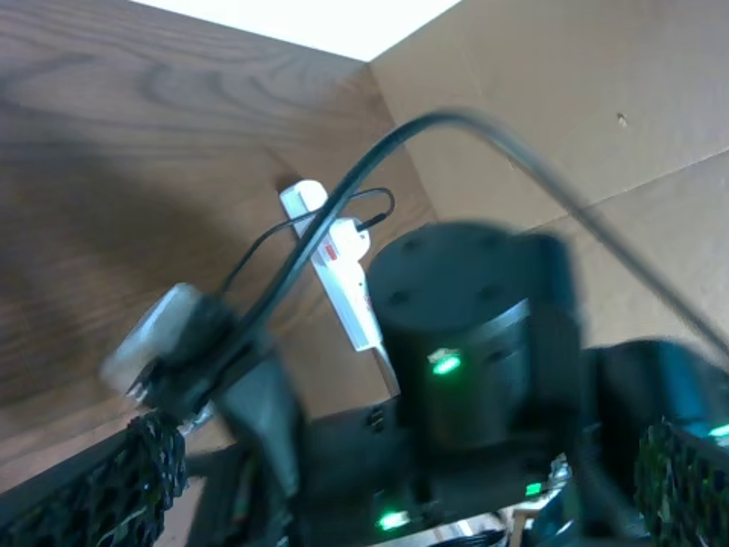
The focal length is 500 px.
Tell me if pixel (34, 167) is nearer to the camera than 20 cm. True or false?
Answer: false
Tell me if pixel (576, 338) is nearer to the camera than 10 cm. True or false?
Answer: false
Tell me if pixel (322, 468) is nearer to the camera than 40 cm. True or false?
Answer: true
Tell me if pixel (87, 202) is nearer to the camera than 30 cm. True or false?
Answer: false
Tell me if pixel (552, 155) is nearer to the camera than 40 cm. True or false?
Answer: false
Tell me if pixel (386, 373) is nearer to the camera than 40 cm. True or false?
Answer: false
